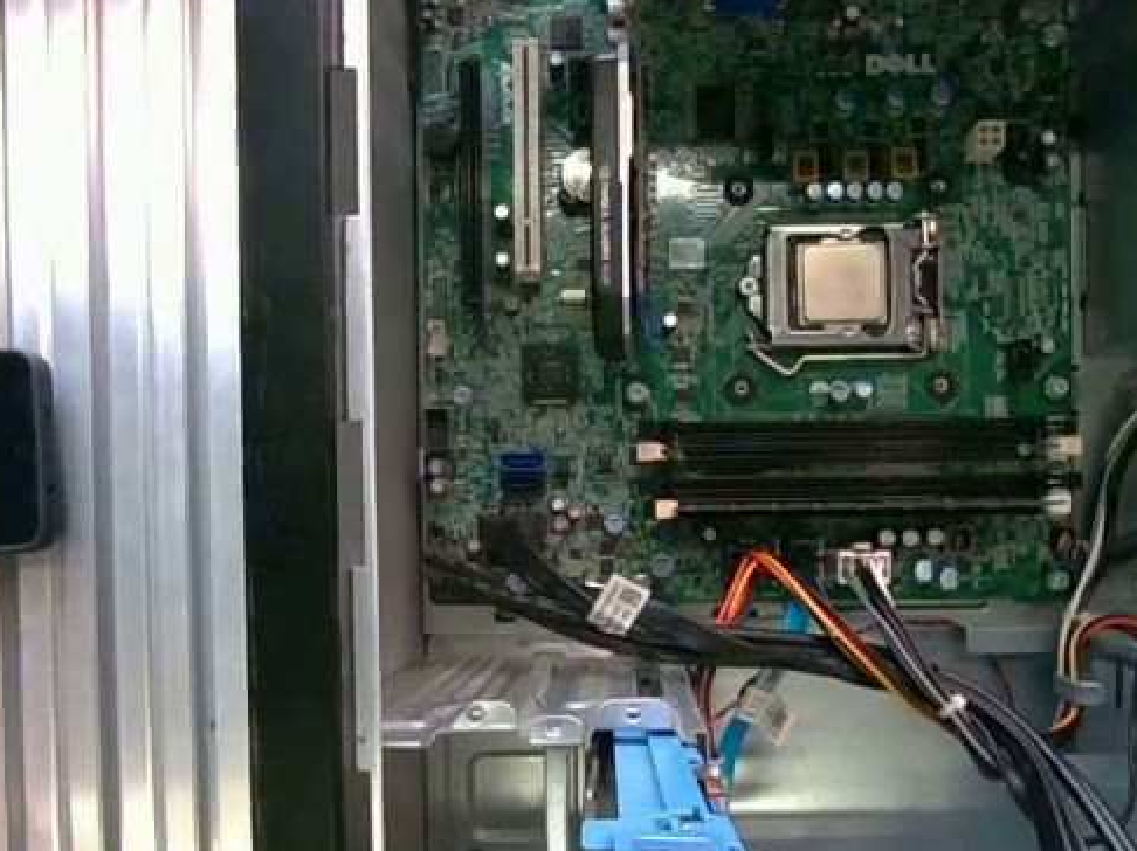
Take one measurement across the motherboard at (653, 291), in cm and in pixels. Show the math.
True size ≈ 24.4 cm
Opposite edges: (424, 291), (1075, 291)
Apparent size = 1075 − 424 = 651 px
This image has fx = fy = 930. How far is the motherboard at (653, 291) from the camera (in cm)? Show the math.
Distance from the camera = focal length × true size ÷ apparent size = 930 × 24.4 ÷ 651 = 34.9 cm
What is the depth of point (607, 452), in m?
0.347
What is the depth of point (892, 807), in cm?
36.6
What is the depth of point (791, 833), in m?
0.367
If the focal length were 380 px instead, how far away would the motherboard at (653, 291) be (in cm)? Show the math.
Distance from the camera = focal length × true size ÷ apparent size = 380 × 24.4 ÷ 651 = 14.2 cm
